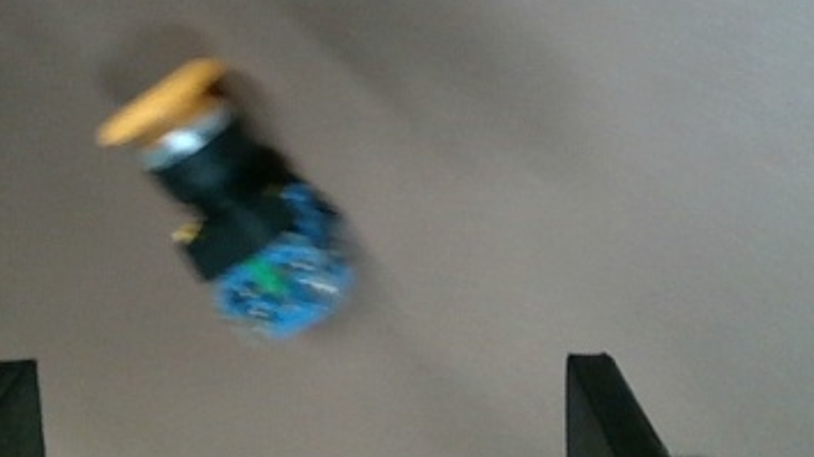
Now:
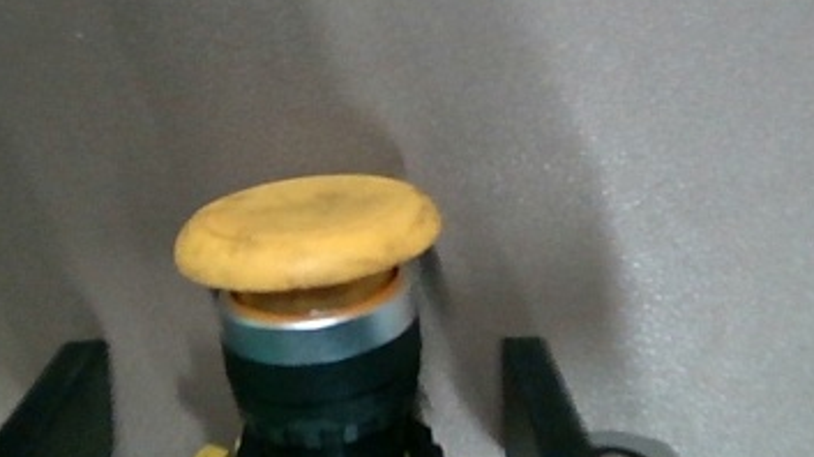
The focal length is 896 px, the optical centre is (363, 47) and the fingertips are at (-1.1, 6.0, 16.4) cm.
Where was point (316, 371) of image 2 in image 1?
[190, 158]
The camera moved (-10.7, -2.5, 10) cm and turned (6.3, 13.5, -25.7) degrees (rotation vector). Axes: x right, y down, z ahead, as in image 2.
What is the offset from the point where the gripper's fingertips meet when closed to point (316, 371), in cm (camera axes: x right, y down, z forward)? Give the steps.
Match in image 1: (190, 158)
Lens distortion: small
Corrected for the turn = (190, 158) rotated by (-6.3, -13.5, 25.7) degrees = (-100, 125)
Disparity in x = -100 - 316 = -416 px
Pixels from centre = -100 - 363 = -463 px
Depth = (focal length × move right - pixels from centre × move ahead) / disparity = (896 × (-10.7) - (-463) × 10) / (-416) = (-9587.2 - (-4630)) / (-416) = -4957.2 / (-416) = 11.9 cm
Right of the camera = (x - centre x) × depth / focal length = (316 - 363) × 11.9 / 896 = -0.6 cm
Down from the camera = (y - centre y) × depth / focal length = (371 - 47) × 11.9 / 896 = 4.3 cm
Offset = (right, down, depth) - fingertips = (-0.6, 4.3, 11.9) - (-1.1, 6.0, 16.4) = (0.5, -1.7, -4.5) cm
Between the fingers? no
